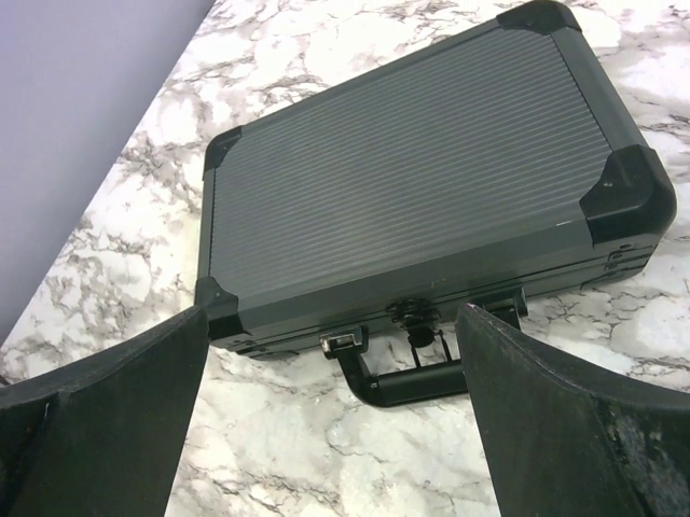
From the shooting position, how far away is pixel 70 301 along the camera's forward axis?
0.560 meters

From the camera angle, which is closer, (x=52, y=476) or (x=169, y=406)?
(x=52, y=476)

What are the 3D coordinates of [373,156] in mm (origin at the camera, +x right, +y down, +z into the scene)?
(19, -79, 317)

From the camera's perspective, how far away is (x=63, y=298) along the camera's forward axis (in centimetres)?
56.8

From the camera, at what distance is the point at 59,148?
1.993ft

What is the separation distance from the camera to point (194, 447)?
404 mm

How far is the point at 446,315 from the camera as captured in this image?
0.321 meters

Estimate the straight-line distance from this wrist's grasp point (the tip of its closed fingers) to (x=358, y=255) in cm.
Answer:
13.9

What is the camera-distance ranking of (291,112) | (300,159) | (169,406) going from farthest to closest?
1. (291,112)
2. (300,159)
3. (169,406)

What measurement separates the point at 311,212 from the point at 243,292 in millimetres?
78

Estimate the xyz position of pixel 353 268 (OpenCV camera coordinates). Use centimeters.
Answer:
(0.3, 0.5, 28.3)

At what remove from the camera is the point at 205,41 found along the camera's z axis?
66.6 centimetres

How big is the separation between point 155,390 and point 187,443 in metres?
0.350

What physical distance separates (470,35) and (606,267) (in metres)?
0.202

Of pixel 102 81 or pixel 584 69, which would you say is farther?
pixel 102 81

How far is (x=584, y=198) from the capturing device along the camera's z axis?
242 mm

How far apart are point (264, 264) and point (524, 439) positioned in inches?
9.78

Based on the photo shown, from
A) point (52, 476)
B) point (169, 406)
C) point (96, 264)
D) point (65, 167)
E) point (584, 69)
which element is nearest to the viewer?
point (52, 476)

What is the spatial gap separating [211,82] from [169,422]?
60.7 cm

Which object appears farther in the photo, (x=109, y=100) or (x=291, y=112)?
(x=109, y=100)

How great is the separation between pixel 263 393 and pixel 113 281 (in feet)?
0.923

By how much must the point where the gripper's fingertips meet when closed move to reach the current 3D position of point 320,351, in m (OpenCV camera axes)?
(-0.020, 0.063, 0.239)

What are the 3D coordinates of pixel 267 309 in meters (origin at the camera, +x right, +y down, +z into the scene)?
(-0.057, 0.034, 0.300)

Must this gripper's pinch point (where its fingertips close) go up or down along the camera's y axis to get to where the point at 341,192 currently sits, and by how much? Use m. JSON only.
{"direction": "up", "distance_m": 0.071}

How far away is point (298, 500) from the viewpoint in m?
0.347

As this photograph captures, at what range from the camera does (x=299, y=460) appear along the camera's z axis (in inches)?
14.13

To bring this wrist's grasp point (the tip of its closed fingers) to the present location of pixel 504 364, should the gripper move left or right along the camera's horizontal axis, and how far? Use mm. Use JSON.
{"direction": "right", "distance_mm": 44}
